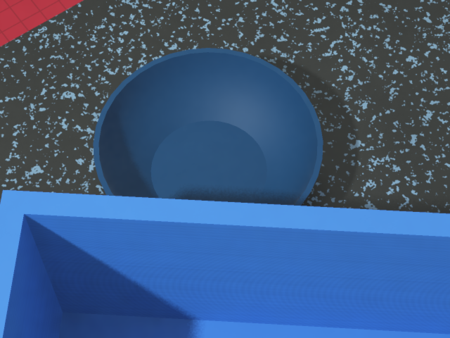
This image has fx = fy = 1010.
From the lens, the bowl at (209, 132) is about 58.6 centimetres away.
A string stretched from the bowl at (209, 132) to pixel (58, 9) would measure 91.4 centimetres.
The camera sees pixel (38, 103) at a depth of 60.1 centimetres.
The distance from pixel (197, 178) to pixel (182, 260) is 11.2 centimetres.
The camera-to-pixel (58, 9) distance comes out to 144.6 centimetres.
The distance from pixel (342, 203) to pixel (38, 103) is 18.8 centimetres.
